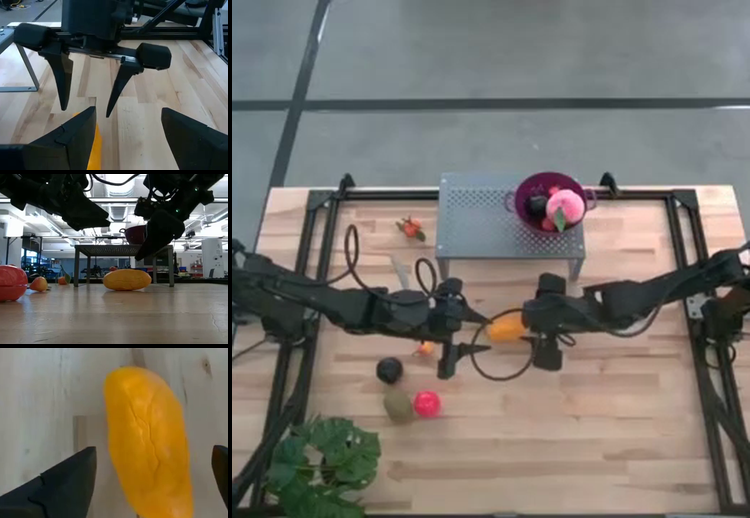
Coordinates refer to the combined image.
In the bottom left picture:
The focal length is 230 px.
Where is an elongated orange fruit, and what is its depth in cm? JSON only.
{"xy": [150, 444], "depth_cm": 13.7}
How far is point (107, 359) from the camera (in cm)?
20.9
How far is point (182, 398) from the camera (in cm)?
20.6
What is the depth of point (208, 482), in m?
0.18
